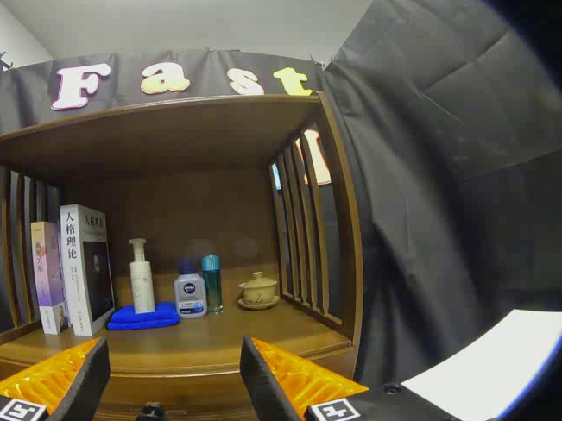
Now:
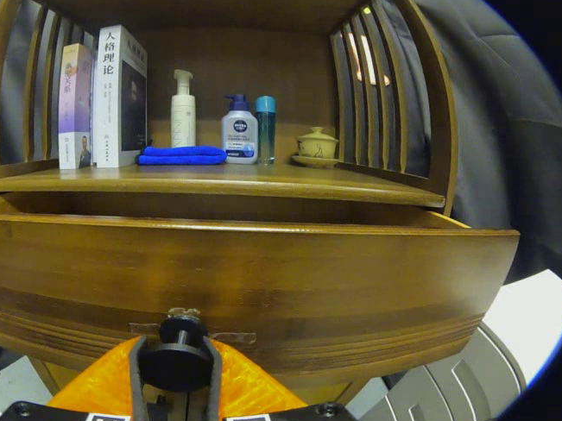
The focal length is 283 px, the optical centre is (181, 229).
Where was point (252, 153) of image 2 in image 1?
[202, 308]
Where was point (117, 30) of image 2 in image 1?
[75, 210]
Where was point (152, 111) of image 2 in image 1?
[115, 269]
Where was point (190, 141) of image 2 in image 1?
[149, 303]
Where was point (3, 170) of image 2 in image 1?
[0, 338]
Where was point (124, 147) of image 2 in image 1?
[95, 317]
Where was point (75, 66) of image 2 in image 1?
[44, 246]
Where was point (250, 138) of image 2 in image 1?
[199, 297]
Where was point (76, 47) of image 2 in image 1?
[42, 225]
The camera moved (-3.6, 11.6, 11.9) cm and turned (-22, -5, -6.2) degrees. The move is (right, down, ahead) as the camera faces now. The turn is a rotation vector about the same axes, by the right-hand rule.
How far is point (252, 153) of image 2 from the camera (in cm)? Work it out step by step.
Match in image 1: (202, 308)
Lens distortion: too large to triangulate
Depth ≈ 45.0 cm
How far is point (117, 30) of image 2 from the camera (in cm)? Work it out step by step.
Match in image 1: (75, 210)
Lens distortion: too large to triangulate
Depth ≈ 32.1 cm
